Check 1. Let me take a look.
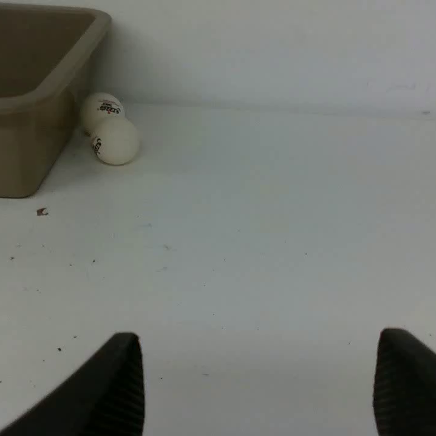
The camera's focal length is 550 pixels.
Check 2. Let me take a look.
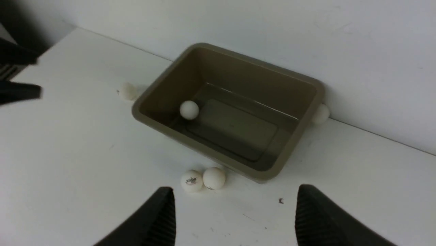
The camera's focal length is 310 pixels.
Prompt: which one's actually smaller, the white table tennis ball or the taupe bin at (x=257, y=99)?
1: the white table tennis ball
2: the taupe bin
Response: 1

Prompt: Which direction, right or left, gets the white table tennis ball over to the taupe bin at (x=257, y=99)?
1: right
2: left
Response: 1

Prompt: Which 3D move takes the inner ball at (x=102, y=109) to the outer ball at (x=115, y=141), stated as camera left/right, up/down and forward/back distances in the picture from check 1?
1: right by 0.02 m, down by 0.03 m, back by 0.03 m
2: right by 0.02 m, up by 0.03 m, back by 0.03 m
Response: 1

